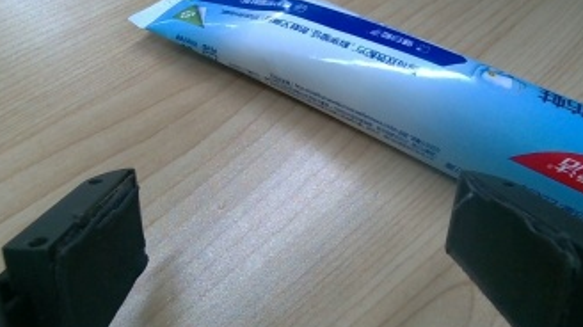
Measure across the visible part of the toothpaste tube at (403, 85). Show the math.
True size ≈ 3.5 cm
Opposite edges: (383, 138), (422, 39)
Apparent size = √((422 - 383)² + (138 - 39)²) = 106 px
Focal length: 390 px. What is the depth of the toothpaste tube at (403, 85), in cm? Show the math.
Distance from the camera = focal length · true size / apparent size = 390 · 3.5 / 106 = 12.9 cm
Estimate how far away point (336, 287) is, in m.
0.12
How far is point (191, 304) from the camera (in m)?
0.12
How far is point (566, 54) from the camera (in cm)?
17.9
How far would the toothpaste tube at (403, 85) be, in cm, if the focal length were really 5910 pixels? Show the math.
Distance from the camera = focal length · true size / apparent size = 5910 · 3.5 / 106 = 195.1 cm
